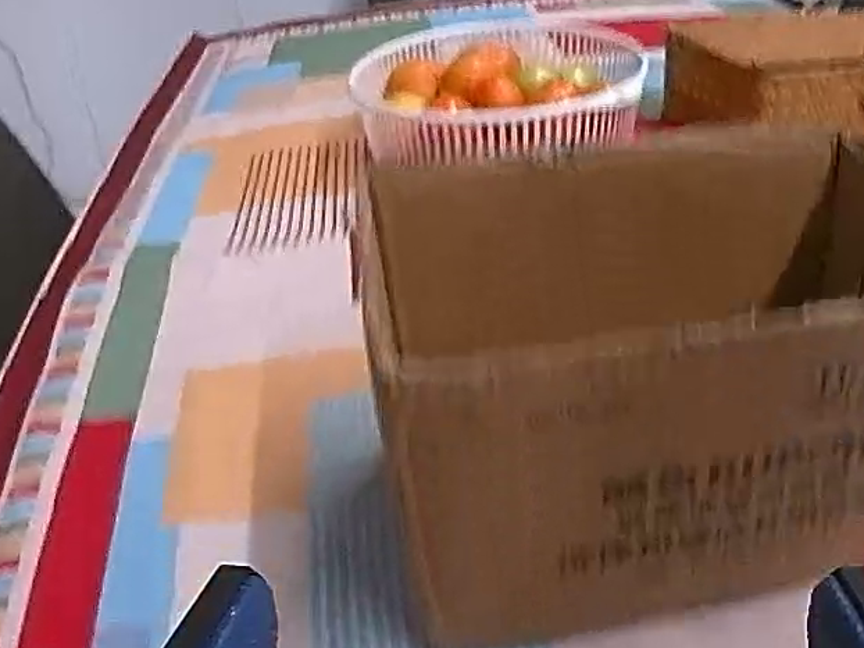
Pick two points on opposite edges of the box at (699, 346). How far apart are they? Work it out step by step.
Real span ≈ 20.4 cm
Opposite edges: (674, 134), (729, 598)
Span in the image = sqrt((729 - 674)^2 + (598 - 134)^2) = 467 px
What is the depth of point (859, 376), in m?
0.277
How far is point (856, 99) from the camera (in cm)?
67.7
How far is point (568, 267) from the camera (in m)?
0.399
